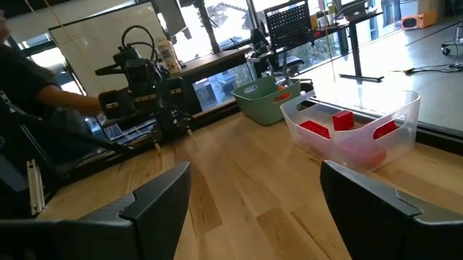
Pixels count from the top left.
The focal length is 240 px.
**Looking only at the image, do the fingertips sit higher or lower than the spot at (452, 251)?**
higher

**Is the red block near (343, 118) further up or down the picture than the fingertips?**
up

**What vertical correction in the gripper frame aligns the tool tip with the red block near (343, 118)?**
down 7.7 cm

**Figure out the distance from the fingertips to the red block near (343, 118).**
38.6 cm

